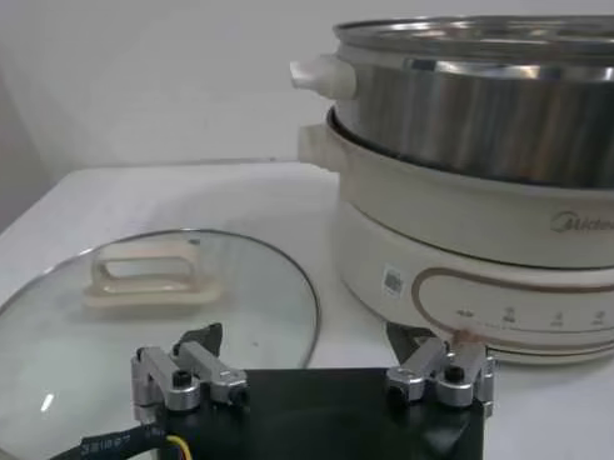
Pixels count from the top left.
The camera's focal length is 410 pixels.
depth reading for the point at (x=125, y=194): 57.8cm
the point at (x=565, y=373) range from camera: 31.1cm
the point at (x=458, y=408) distance from lens: 14.8cm
Euclidean the point at (x=555, y=20)–the point at (x=120, y=406): 51.0cm
the point at (x=555, y=20) distance from viewpoint: 40.9cm
